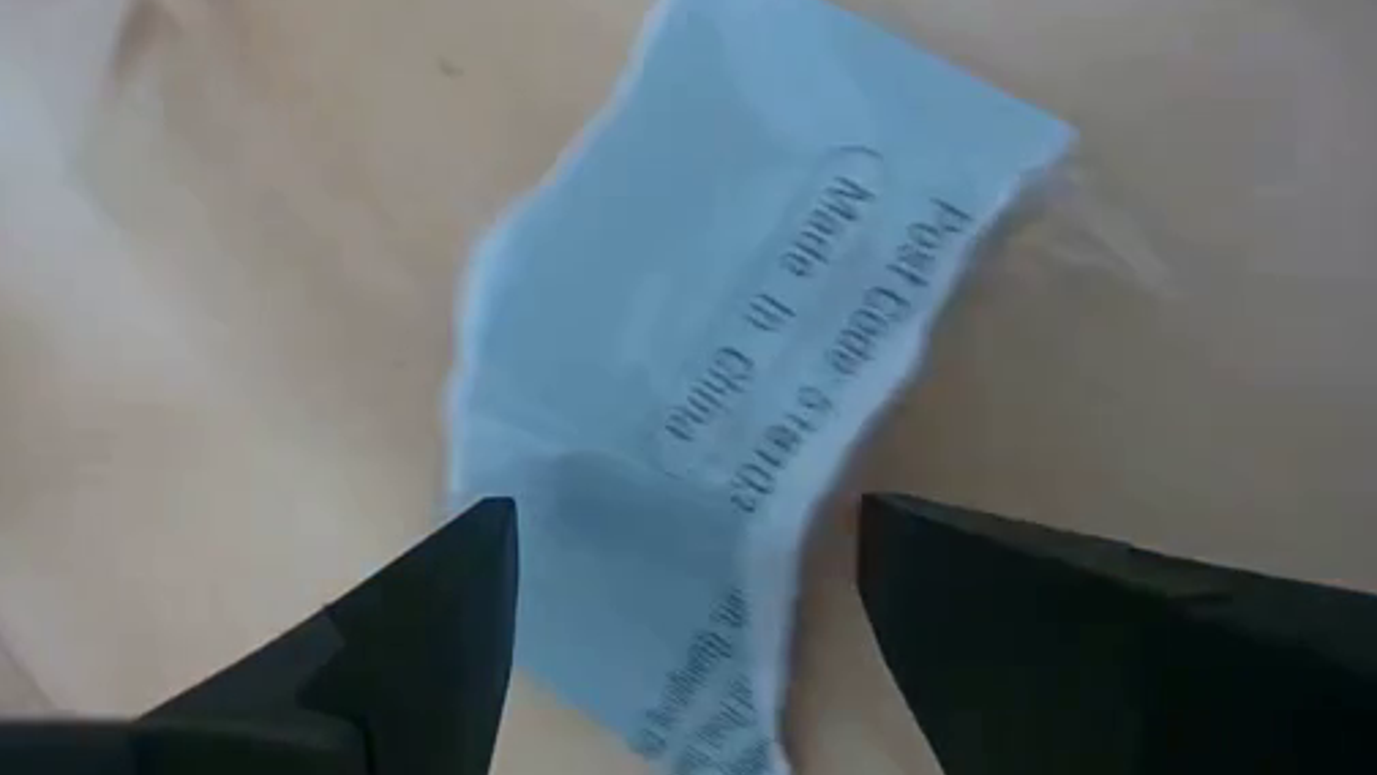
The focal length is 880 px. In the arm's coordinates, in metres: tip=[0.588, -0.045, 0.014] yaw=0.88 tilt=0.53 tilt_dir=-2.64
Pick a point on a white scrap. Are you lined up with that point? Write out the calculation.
White scrap: at (743, 350)
Going straight down, the gripper lands at: (698, 518)
Error right in the image ≈ 0.005 m
Error up in the image ≈ 0.022 m
Image right, in the arm's axes = (cos(yaw), sin(yaw)) = (cos(0.88), sin(0.88)) = (0.637, 0.771)
Image up, in the arm's axes = (-sin(yaw), cos(yaw)) = (-0.771, 0.637)
Move = error right · image right + error up · image up = 0.005 · (0.637, 0.771) + 0.022 · (-0.771, 0.637) = (-0.014, 0.018) m
Goal = tip + move = (0.588, -0.045) + (-0.014, 0.018) = (0.574, -0.027) m
Length of the move = √((-0.014)² + 0.018²) = 0.023 m
Lined up (within 0.02 m)? 0.023 ≥ 0.02, so no
